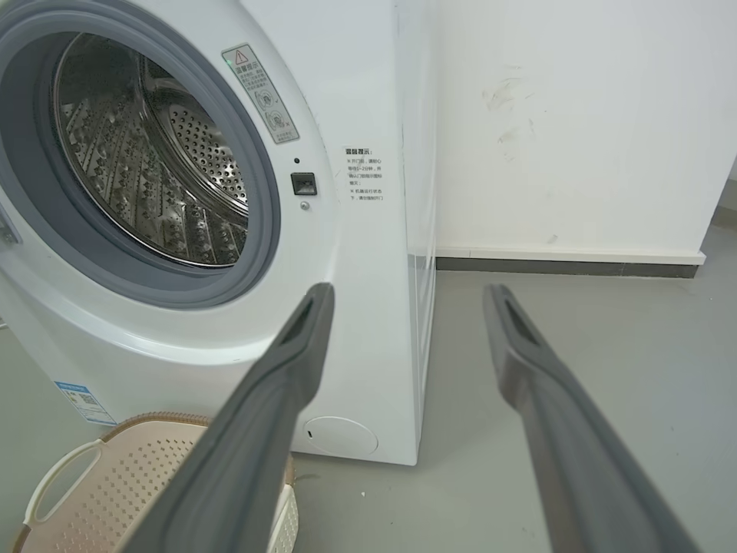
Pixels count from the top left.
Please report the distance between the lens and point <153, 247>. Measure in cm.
60 cm
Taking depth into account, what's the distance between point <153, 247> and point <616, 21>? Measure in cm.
93 cm
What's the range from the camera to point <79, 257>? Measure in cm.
51 cm
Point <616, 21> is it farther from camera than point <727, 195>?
no
